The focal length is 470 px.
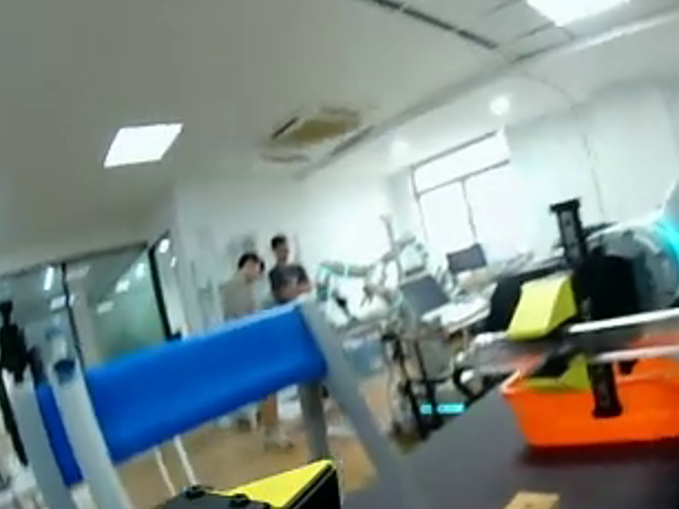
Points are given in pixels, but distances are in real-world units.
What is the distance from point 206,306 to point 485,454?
4.603m

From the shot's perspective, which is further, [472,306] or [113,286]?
[113,286]

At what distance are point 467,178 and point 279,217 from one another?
246.4 centimetres

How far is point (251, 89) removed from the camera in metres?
3.442

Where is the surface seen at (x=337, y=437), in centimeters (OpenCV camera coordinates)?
(-7.4, 134.7, 337.4)

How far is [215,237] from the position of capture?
200.99 inches

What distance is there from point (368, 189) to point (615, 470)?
630.6cm

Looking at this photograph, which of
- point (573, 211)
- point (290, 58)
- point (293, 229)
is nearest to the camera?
point (573, 211)

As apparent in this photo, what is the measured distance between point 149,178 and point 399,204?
364.6 cm

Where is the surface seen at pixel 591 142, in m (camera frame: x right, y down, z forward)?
(2.792, -1.356, 4.728)

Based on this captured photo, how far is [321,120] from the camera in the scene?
448.2cm

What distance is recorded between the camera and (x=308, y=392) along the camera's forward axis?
1.542 ft

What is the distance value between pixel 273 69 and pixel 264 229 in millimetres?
2483

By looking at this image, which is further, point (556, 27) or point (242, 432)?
point (242, 432)

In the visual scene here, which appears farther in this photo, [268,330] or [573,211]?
[268,330]

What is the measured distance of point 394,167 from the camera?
6408mm

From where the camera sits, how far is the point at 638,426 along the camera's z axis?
0.438 metres

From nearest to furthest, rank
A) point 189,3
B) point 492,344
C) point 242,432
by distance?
point 492,344, point 189,3, point 242,432

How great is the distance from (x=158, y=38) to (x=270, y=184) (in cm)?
329.6

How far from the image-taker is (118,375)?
0.318 m

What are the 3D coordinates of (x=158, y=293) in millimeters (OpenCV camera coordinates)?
(-2465, 439, 5943)

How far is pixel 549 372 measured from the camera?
0.202m

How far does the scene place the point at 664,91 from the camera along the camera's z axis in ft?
13.336
